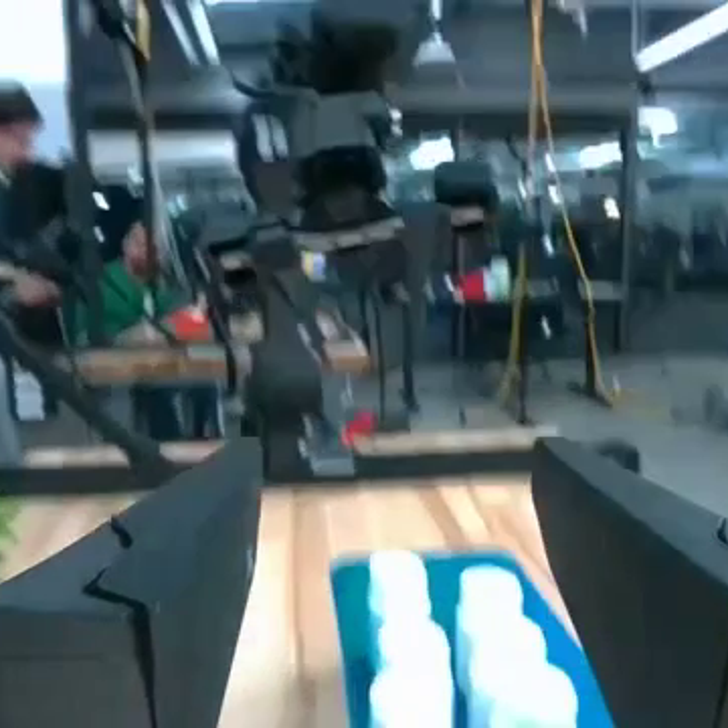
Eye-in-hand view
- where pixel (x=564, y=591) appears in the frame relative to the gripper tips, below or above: below
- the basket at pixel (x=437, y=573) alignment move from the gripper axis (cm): right 5, then down 24
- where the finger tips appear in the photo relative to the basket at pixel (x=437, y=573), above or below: above
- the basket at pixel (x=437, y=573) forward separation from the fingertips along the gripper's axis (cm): 27
